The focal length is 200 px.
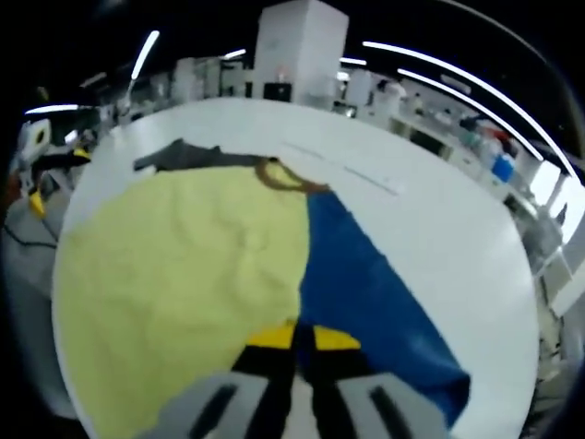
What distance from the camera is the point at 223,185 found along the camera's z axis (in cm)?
27.1

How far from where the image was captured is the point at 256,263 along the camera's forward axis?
0.568ft

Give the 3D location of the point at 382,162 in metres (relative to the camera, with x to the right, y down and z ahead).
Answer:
(0.217, -0.143, 0.425)

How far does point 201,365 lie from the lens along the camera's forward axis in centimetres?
10.0

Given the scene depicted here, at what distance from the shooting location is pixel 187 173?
29.8 cm

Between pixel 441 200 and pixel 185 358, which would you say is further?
pixel 441 200

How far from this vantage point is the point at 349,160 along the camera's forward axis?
399 millimetres

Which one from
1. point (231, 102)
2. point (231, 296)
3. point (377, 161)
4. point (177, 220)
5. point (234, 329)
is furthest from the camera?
point (231, 102)

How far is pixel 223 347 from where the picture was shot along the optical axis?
11.4cm

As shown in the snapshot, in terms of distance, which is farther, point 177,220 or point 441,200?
point 441,200

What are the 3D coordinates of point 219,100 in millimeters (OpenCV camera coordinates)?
(-570, -934, 1229)

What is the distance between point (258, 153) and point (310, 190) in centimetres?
17.5

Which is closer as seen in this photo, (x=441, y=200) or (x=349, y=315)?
(x=349, y=315)

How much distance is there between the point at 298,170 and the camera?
0.333 meters

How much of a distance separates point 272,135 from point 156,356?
520mm

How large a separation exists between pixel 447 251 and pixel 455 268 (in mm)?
32

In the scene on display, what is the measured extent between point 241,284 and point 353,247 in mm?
122

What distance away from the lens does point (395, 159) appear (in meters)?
0.468

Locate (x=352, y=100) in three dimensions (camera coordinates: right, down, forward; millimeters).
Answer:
(717, -1478, 1984)

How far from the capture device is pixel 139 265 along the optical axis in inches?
6.20

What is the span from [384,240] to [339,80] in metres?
2.659

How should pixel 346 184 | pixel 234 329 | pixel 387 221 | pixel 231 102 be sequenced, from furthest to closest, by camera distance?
pixel 231 102 → pixel 346 184 → pixel 387 221 → pixel 234 329

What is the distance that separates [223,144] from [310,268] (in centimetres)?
38.2
